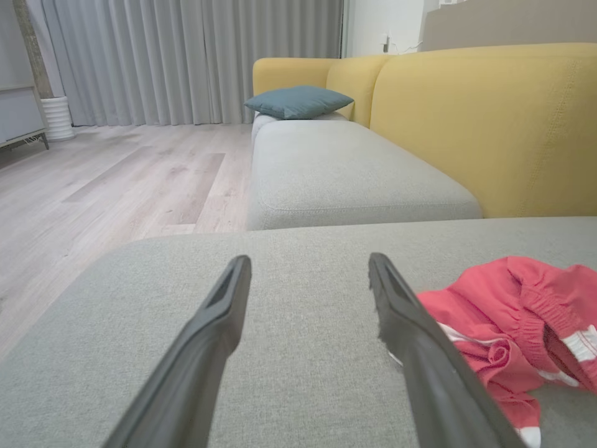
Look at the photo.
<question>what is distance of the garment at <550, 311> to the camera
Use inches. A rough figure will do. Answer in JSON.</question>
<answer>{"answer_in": 9}</answer>
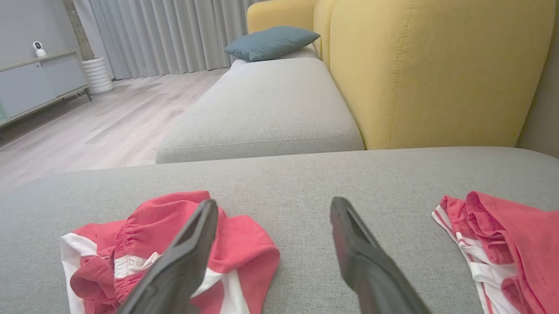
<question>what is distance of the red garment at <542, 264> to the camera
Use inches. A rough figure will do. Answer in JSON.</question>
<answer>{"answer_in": 9}</answer>
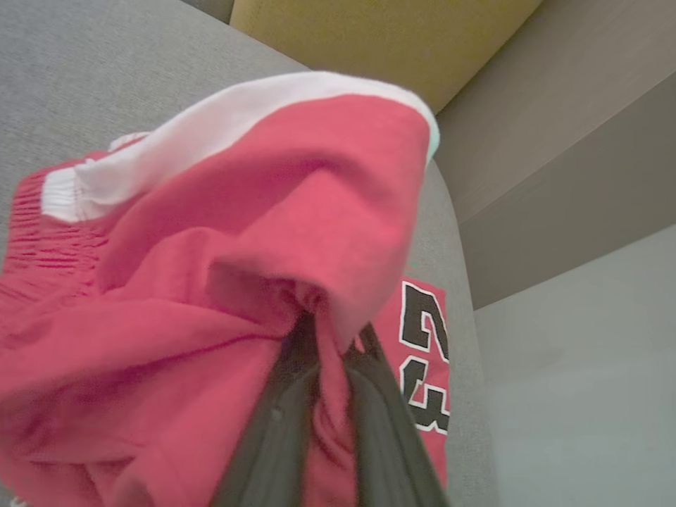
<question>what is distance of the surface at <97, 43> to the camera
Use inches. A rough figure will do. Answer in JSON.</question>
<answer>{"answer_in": 9}</answer>
